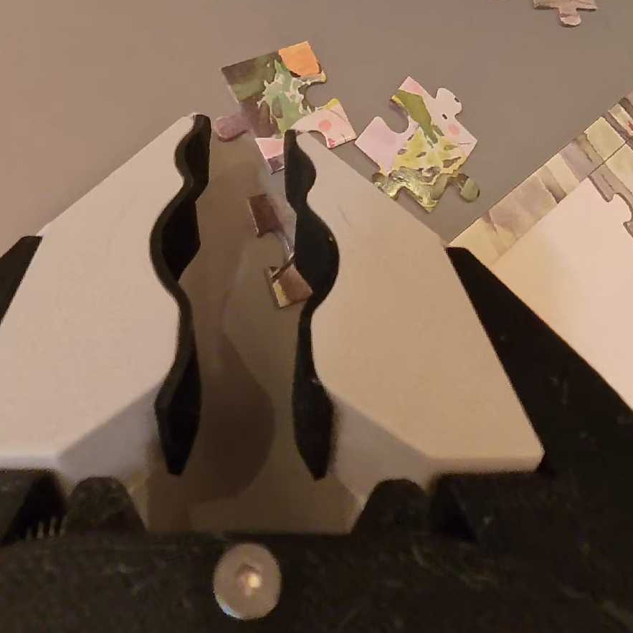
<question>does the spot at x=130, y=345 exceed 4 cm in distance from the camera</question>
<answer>yes</answer>
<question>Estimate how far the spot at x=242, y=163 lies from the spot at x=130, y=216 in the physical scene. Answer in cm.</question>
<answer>6.6 cm</answer>
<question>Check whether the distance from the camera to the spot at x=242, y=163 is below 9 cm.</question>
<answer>no</answer>
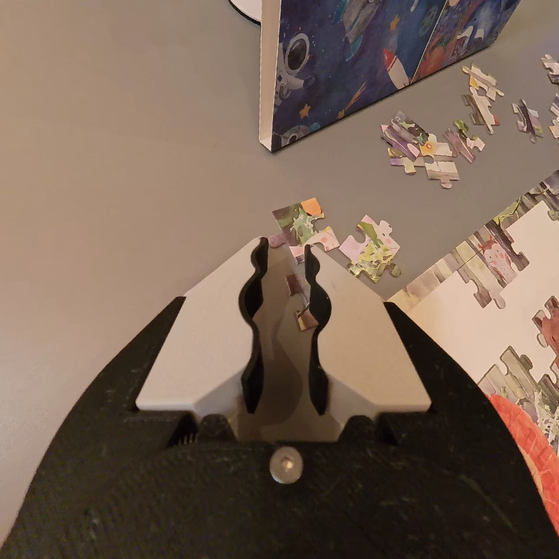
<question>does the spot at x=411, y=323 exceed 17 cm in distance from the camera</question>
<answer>no</answer>
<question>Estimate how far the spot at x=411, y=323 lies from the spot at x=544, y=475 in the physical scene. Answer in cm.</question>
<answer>18.4 cm</answer>
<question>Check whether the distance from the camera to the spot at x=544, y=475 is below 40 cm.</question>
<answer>yes</answer>
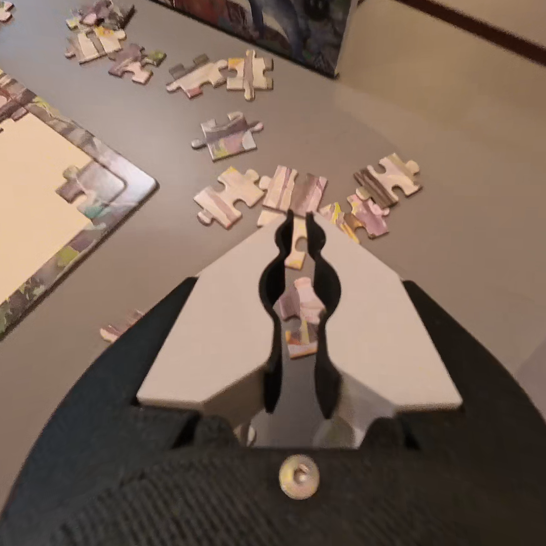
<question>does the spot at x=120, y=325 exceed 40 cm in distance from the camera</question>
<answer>no</answer>
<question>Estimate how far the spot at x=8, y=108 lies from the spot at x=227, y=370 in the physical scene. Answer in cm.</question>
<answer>28.5 cm</answer>
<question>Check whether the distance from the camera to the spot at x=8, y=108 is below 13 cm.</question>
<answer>no</answer>
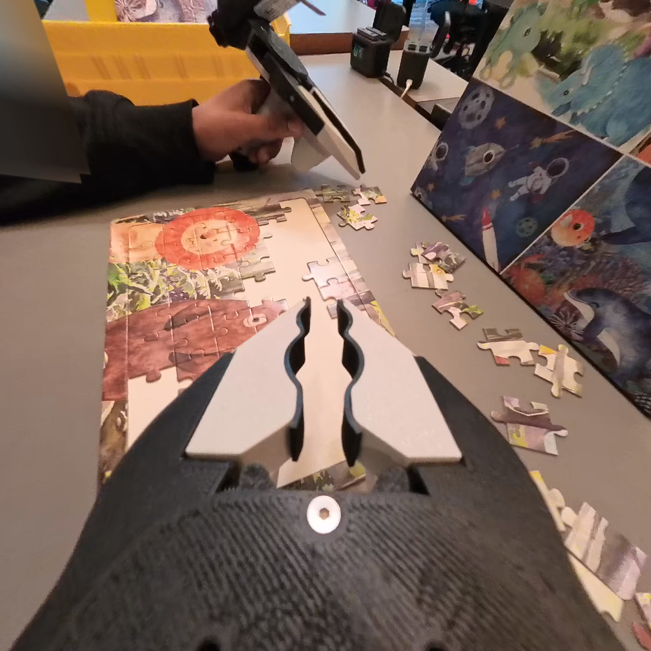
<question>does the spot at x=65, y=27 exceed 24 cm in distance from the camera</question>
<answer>yes</answer>
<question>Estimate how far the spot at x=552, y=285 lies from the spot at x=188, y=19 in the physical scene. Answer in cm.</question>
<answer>61.1 cm</answer>
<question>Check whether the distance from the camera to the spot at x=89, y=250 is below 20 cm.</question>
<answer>no</answer>
